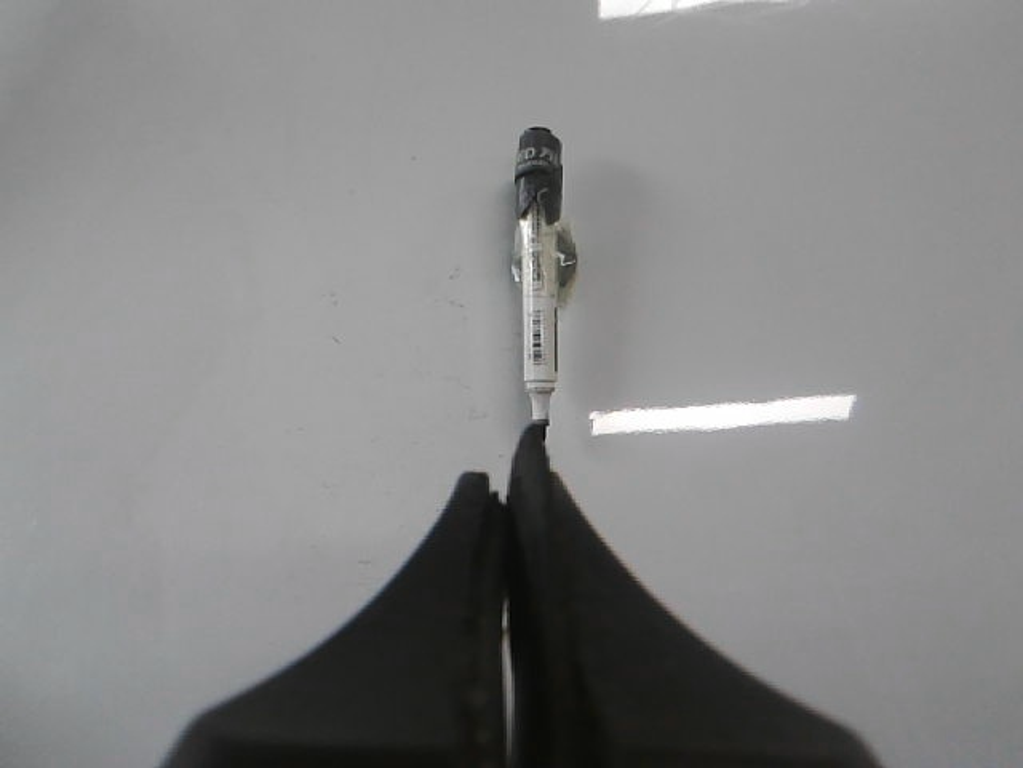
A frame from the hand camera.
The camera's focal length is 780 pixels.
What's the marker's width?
~1.9 cm
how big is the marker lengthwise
~12.8 cm
